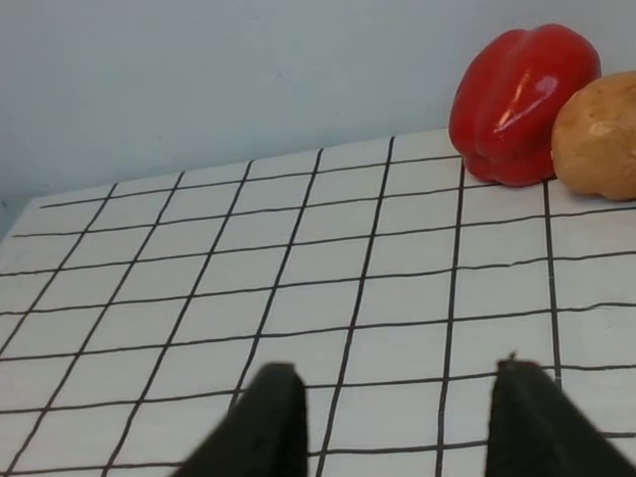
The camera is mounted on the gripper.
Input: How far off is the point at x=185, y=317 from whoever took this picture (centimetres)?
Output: Depth: 47.3 cm.
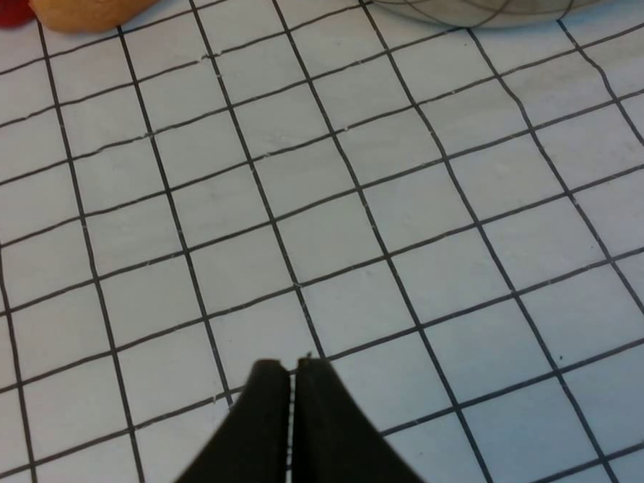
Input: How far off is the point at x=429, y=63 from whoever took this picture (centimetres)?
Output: Depth: 36.8 cm.
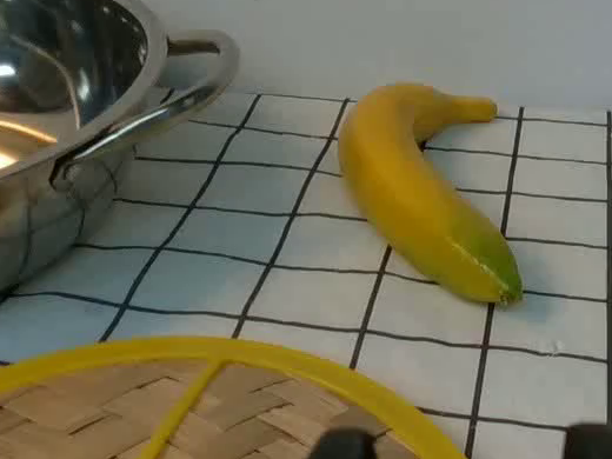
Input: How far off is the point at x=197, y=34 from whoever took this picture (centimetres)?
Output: Depth: 46.9 cm.
